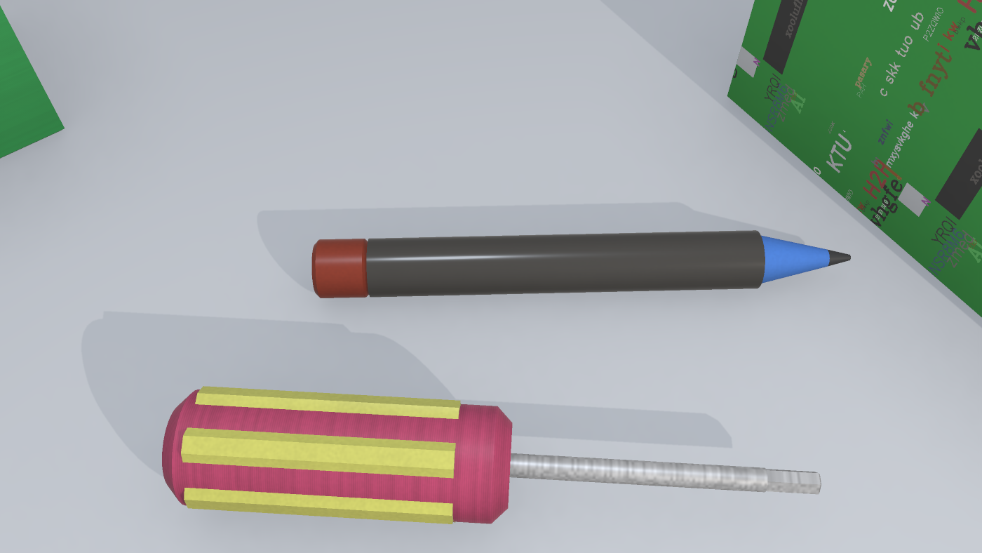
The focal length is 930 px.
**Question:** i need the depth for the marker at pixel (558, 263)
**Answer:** 20.4 centimeters from the camera.

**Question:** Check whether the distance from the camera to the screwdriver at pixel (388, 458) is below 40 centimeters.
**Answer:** Yes.

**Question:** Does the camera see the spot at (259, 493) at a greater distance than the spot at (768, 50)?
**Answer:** No.

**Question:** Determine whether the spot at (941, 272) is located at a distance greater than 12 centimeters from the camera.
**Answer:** Yes.

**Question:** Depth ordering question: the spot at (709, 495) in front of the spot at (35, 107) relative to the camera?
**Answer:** Yes.

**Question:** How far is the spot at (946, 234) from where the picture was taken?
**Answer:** Estimated at 20.7 centimeters.

